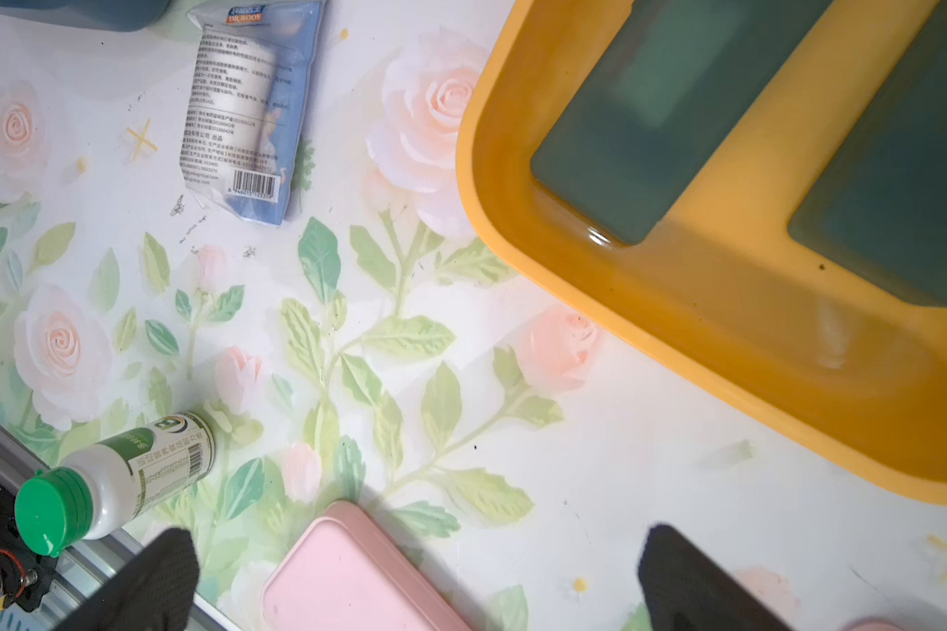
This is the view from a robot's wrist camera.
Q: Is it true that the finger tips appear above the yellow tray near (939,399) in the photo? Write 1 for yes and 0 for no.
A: 0.
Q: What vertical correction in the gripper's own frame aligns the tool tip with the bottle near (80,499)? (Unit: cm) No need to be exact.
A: You'd move 12 cm down.
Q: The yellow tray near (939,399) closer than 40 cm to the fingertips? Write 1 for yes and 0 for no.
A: 1
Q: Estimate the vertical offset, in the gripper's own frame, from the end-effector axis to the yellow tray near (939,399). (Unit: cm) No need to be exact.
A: Shift 5 cm down.
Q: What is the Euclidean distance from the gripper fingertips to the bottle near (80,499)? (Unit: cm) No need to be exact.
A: The fingertips are 25 cm from the bottle.
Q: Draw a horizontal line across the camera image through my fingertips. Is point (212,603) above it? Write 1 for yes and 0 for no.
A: 0.
